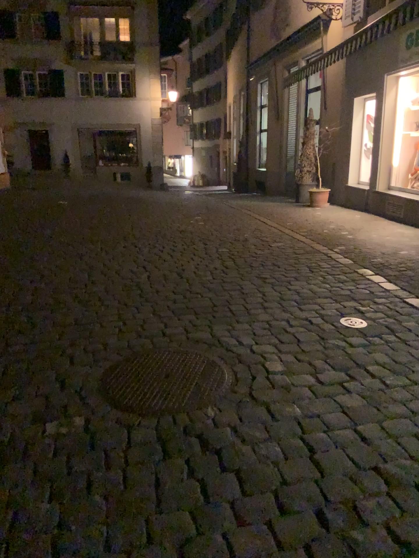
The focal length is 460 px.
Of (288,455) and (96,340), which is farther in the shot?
(96,340)

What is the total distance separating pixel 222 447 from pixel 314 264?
3.27 m

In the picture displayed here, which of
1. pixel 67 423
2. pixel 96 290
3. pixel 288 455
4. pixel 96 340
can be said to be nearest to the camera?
pixel 288 455

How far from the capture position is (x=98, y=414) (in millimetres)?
2227

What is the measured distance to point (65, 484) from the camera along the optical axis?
1.80 metres

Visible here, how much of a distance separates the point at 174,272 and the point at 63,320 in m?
1.53

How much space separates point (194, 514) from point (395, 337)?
6.66ft

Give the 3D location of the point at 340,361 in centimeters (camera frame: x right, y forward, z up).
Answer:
(80, 281, -54)

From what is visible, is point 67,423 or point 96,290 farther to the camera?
point 96,290

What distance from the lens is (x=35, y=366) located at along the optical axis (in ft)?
8.84

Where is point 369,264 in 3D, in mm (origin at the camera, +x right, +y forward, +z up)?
(1700, 4898, 97)

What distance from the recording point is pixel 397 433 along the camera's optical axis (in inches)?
82.6

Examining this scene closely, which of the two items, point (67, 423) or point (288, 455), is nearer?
point (288, 455)

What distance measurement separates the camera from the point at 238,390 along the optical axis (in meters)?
2.44

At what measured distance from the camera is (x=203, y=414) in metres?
2.22

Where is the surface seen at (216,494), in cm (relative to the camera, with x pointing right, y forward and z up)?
(3, 176, -85)

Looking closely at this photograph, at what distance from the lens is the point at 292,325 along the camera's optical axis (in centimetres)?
336

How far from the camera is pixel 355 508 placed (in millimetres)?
1695

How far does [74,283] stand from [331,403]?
2.74 metres

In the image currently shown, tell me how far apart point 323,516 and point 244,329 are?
167cm

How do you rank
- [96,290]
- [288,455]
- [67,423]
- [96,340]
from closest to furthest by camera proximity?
[288,455], [67,423], [96,340], [96,290]

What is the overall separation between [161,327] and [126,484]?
1525 millimetres

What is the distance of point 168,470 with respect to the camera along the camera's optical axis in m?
1.88
